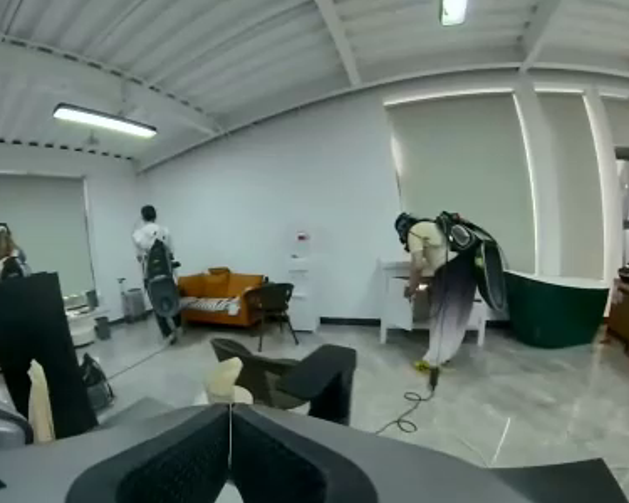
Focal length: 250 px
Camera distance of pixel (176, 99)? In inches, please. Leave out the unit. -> 98.2
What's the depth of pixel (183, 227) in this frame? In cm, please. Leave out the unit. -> 365.2
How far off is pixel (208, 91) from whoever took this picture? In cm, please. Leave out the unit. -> 254.2
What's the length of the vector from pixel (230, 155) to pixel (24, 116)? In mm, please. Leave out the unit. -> 2696
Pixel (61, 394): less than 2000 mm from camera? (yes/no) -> yes
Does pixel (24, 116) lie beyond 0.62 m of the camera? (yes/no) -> yes
